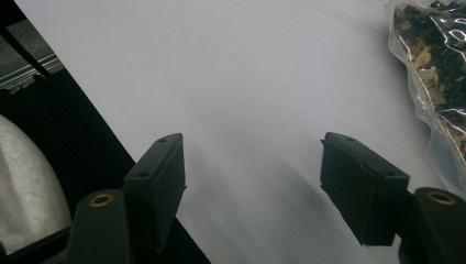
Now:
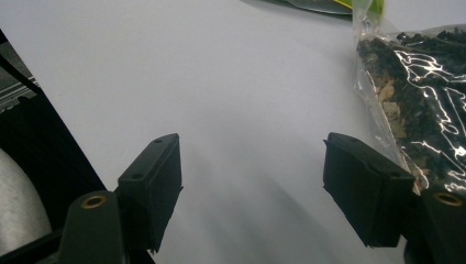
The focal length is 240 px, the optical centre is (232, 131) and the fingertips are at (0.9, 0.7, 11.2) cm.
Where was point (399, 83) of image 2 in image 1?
[437, 48]
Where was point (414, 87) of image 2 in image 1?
[455, 52]
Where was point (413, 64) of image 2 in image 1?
[453, 29]
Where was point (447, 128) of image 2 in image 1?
out of view
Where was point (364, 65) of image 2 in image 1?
[396, 32]
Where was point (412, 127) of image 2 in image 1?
[453, 92]
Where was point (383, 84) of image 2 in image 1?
[418, 51]
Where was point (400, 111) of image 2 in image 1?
[438, 78]
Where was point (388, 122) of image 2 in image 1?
[426, 89]
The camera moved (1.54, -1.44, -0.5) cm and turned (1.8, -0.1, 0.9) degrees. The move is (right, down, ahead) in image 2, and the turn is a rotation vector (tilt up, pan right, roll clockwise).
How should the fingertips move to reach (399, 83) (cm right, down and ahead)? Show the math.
Match in image 1: (437, 48)
Lens distortion: small
With the camera's turn undone = (437, 48) rotated by (-1.8, 0.1, -0.9) degrees = (434, 53)
Disparity in x = 434 - 399 = 35 px
Pixels from centre = 434 - 232 = 202 px
Depth = (focal length * move right - pixels from centre * move ahead) / disparity = (240 * 1.54 - 202 * (-0.5)) / 35 = (369.6 - (-101)) / 35 = 470.6 / 35 = 13.4 cm
Right of the camera = (x - centre x) * depth / focal length = (399 - 232) * 13.4 / 240 = 9.3 cm
Down from the camera = (y - centre y) * depth / focal length = (83 - 131) * 13.4 / 240 = -2.7 cm
From the fingertips = (right, down, depth) - fingertips = (9.3, -2.7, 13.4) - (0.9, 0.7, 11.2) = (8.4, -3.4, 2.2) cm
Between the fingers? no
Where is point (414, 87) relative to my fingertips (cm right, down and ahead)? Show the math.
Match in image 1: (455, 52)
Lens distortion: small
With the camera's turn undone = (455, 52) rotated by (-1.8, 0.1, -0.9) degrees = (452, 57)
Disparity in x = 452 - 414 = 38 px
Pixels from centre = 452 - 232 = 220 px
Depth = (focal length * move right - pixels from centre * move ahead) / disparity = (240 * 1.54 - 220 * (-0.5)) / 38 = (369.6 - (-110)) / 38 = 479.6 / 38 = 12.6 cm
Right of the camera ~ 9.7 cm
Down from the camera ~ -2.4 cm
From the fingertips = (right, down, depth) - fingertips = (9.7, -2.4, 12.6) - (0.9, 0.7, 11.2) = (8.8, -3.1, 1.4) cm
Between the fingers? no
